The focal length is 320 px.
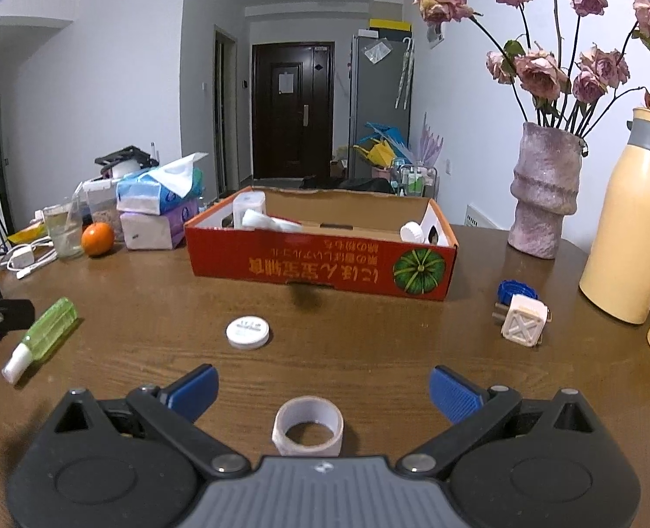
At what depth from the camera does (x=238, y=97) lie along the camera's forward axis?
377.9 centimetres

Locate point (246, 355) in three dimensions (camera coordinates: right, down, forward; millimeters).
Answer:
(-69, 79, 272)

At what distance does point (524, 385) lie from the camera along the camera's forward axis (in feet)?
0.764

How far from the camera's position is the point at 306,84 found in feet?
13.323

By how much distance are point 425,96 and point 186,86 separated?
6.468ft

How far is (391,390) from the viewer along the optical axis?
23.8 centimetres

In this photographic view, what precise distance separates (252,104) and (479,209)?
12.803ft

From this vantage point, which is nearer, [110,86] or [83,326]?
[83,326]

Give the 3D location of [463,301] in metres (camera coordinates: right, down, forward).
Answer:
(0.164, 0.042, 0.361)

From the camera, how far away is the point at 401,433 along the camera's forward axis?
19.9 centimetres

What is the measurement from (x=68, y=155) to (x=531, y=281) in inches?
143.04

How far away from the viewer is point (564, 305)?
355mm

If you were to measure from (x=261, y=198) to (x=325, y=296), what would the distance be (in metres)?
0.181

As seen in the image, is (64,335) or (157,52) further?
(157,52)

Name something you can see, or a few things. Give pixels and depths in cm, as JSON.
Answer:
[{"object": "tape roll", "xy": [308, 426], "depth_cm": 20.4}]

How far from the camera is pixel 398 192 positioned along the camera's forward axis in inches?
78.69

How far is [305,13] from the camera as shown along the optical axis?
3.492 m

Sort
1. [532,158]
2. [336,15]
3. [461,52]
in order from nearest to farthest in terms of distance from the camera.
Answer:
[532,158]
[461,52]
[336,15]
